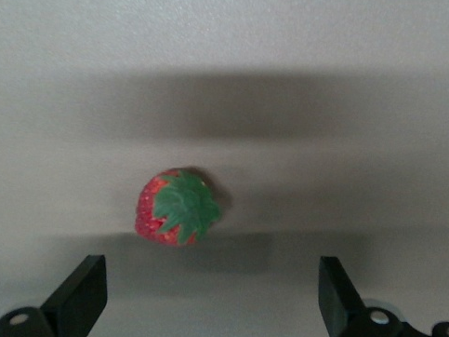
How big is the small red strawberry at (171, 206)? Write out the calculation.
True span ≈ 3.4 cm
Opposite edges: (138, 203), (219, 211)
Span in pixels = √((219 - 138)² + (211 - 203)²) = 81 px
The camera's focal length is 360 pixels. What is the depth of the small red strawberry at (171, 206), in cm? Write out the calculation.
Distance = focal length × true span / span in pixels = 360 × 3.4 / 81 = 15.1 cm
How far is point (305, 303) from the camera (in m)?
0.178
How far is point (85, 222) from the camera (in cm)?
16.5
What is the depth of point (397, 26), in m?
0.147
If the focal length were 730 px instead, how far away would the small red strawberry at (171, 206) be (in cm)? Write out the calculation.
Distance = focal length × true span / span in pixels = 730 × 3.4 / 81 = 30.6 cm
